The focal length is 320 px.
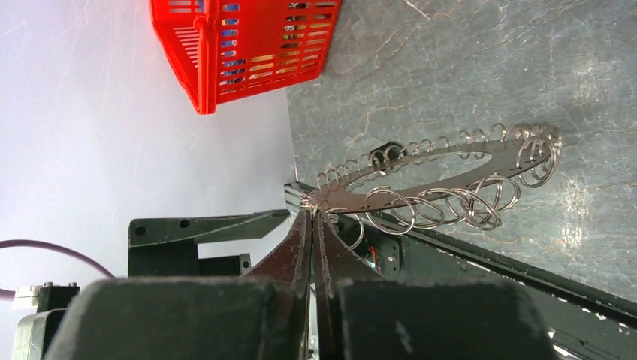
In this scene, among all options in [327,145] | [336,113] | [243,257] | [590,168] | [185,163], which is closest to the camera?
[243,257]

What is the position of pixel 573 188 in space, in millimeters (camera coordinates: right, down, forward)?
(256, 8, 320)

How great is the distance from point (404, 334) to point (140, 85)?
0.757 metres

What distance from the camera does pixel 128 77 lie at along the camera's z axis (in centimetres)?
64.4

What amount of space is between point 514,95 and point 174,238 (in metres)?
0.361

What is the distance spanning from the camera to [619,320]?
1.029 ft

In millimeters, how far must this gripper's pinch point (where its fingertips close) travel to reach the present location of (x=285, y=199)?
747

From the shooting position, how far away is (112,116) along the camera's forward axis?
640mm

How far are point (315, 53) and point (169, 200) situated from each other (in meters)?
0.456

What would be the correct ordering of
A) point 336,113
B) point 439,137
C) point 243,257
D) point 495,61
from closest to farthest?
1. point 243,257
2. point 495,61
3. point 439,137
4. point 336,113

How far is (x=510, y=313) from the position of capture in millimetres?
32

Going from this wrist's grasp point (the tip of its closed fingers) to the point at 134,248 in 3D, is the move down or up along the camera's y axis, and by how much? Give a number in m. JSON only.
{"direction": "down", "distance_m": 0.033}

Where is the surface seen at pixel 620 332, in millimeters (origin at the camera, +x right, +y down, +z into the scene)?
(296, 148, 314)

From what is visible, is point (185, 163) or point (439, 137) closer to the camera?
point (439, 137)

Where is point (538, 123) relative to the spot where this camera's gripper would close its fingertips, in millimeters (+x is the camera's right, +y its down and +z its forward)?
(231, -77, 182)

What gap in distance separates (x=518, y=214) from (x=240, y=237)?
12.44 inches

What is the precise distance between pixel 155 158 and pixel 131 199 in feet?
0.333

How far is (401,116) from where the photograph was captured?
0.482 m

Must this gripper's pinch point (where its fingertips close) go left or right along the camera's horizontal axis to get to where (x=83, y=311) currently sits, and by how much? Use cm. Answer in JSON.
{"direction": "left", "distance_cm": 2.2}

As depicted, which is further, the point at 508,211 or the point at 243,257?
the point at 508,211

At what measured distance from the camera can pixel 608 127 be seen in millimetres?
286

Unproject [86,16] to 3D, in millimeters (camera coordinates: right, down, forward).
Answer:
(-425, -303, 589)

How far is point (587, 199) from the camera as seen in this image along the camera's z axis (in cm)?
31.2

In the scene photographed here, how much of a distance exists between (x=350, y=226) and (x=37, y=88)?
621 mm

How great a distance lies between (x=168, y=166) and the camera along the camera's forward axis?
0.714 m

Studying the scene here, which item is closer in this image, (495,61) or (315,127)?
(495,61)

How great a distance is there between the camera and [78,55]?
594 mm
